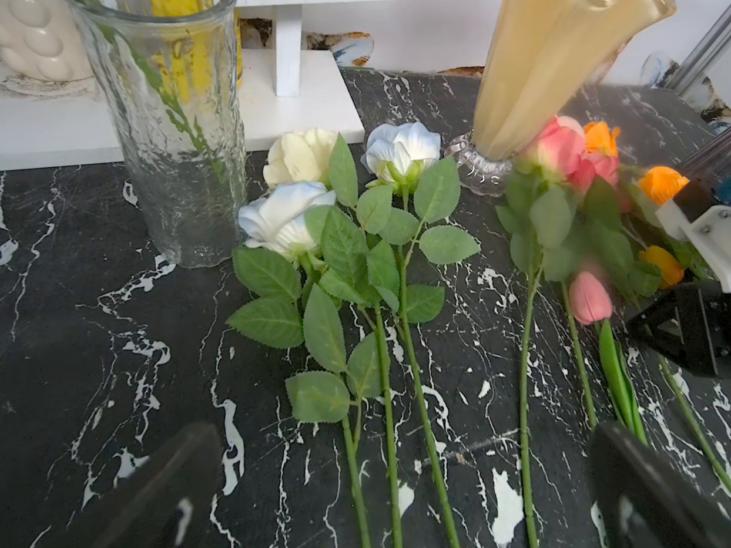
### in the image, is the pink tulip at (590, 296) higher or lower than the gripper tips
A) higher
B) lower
A

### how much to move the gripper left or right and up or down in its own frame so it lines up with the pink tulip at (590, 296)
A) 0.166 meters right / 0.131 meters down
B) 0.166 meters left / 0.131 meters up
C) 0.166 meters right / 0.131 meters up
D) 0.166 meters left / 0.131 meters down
A

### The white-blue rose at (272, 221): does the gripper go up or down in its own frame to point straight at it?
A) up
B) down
B

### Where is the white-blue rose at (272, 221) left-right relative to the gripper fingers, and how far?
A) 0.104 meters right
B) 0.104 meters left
B

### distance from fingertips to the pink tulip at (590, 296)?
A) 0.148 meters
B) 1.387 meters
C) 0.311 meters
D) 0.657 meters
C

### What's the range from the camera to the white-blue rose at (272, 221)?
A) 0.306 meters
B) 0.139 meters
A

